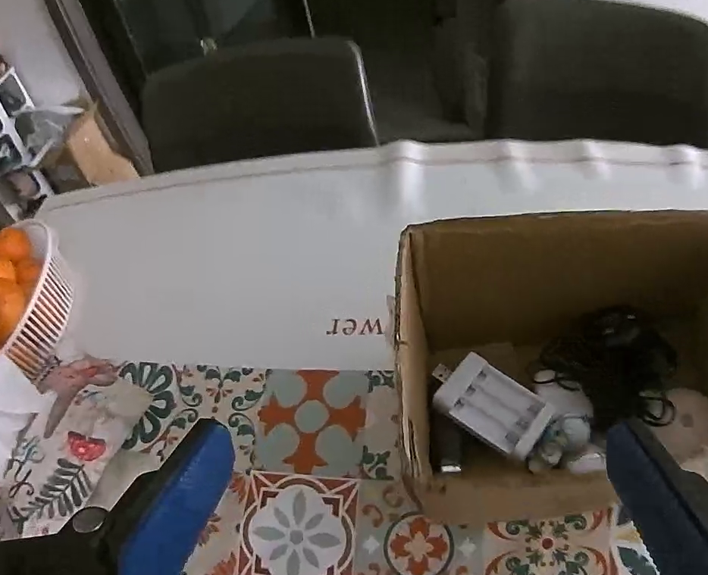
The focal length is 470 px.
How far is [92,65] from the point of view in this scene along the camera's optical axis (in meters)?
1.383

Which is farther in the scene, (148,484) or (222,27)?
(222,27)

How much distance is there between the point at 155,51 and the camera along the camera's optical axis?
1.452 metres

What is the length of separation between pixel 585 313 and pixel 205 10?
1.543m

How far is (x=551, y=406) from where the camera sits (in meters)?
0.285

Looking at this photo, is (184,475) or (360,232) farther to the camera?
(360,232)

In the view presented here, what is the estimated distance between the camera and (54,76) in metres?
1.383

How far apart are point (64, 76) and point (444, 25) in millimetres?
1417

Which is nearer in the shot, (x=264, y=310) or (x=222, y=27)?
(x=264, y=310)

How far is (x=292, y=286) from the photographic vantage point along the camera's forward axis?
0.461 metres

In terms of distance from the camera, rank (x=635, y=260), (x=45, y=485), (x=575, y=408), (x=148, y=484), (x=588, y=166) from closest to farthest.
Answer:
(x=148, y=484) → (x=635, y=260) → (x=575, y=408) → (x=45, y=485) → (x=588, y=166)

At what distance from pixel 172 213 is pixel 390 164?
289 millimetres

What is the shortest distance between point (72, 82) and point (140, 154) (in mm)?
443

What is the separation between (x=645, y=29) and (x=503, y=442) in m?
0.636

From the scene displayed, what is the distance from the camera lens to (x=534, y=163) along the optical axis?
49.5 centimetres

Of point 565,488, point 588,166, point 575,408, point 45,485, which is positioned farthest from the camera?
point 588,166

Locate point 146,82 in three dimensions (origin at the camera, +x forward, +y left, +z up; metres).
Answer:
(0.637, 0.338, 0.319)

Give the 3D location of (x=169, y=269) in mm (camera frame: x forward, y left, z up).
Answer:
(517, 217, 21)

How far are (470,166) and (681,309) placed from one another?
291 mm

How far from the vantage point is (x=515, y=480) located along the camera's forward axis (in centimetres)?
17.2

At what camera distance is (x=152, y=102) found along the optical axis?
2.106 feet

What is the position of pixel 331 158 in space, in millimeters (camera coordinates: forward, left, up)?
(568, 30, 160)

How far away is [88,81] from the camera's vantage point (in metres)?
1.416
